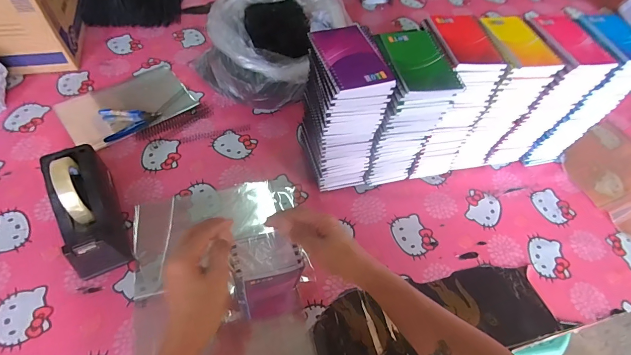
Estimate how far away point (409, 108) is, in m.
0.543
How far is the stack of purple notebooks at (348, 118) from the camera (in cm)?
57.8
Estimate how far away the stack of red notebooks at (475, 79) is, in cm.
62.3
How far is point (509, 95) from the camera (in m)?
0.594
